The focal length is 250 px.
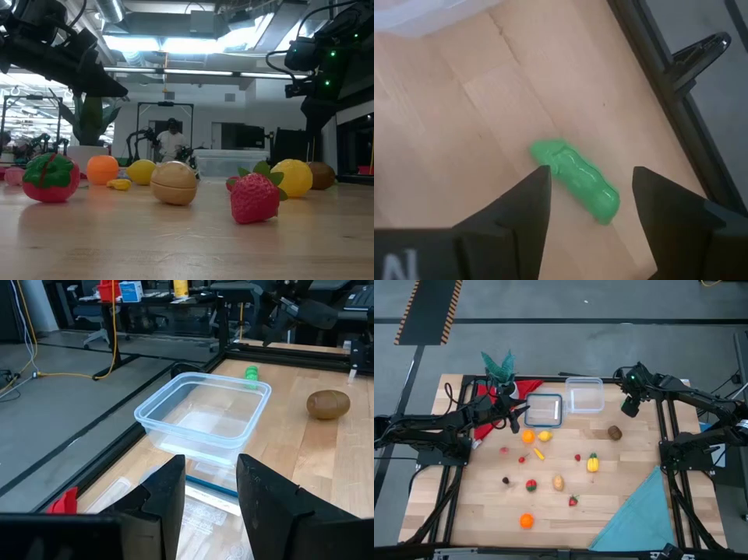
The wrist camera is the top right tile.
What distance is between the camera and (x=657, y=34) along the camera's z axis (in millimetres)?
213

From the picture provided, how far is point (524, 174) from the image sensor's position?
0.655ft

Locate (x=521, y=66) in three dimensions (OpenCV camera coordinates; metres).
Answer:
(-0.031, -0.058, 0.200)

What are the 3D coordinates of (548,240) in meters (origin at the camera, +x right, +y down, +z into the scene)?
(-0.010, 0.081, 0.204)

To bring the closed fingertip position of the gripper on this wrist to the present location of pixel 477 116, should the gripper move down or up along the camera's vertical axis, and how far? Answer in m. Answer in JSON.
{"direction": "up", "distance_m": 0.035}

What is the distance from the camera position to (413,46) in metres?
0.180

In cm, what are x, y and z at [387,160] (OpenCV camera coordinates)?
(-11.9, 1.4, 17.4)

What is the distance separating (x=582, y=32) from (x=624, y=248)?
19.1 centimetres

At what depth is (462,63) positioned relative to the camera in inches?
7.41

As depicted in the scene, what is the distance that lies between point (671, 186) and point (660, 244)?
0.74 inches

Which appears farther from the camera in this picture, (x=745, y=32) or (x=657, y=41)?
(x=745, y=32)

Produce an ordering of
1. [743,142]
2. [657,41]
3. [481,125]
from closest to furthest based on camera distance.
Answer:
[481,125], [657,41], [743,142]

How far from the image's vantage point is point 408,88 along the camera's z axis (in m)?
0.178

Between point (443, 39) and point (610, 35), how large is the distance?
0.447ft

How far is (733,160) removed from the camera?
1316 mm

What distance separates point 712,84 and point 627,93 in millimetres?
1317

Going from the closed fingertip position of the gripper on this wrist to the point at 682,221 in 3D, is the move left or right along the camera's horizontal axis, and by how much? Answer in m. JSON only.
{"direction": "right", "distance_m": 0.022}

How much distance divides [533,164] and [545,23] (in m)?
0.116

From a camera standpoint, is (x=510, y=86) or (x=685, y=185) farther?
(x=685, y=185)

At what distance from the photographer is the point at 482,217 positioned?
2.49 inches

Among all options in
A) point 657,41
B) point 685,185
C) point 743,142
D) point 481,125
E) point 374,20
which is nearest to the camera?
point 374,20

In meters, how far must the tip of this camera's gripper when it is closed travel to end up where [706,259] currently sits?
0.056

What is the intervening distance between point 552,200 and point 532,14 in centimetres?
15.1

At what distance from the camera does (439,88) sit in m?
0.184

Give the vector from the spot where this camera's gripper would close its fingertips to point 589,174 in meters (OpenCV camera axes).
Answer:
(0.009, 0.007, 0.077)

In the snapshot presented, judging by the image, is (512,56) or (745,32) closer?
(512,56)

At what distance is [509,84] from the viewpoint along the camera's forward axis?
0.197 metres
